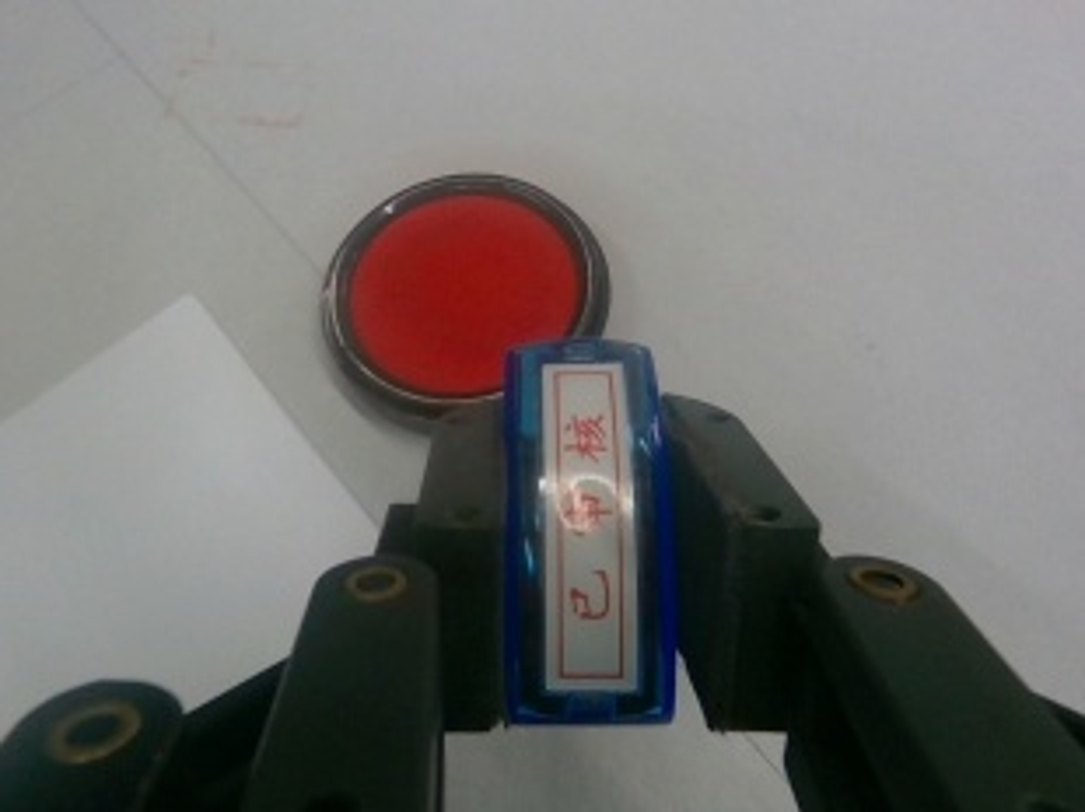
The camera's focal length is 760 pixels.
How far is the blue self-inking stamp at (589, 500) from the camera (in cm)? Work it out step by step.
Real span ~ 4.4 cm
Endpoints: (589, 341), (589, 722)
Apparent span = 722 - 341 = 381 px
Depth = focal length * real span / apparent span = 760 * 4.4 / 381 = 8.8 cm
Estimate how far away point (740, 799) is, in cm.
14.7
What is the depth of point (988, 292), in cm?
18.6
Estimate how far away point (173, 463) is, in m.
0.183
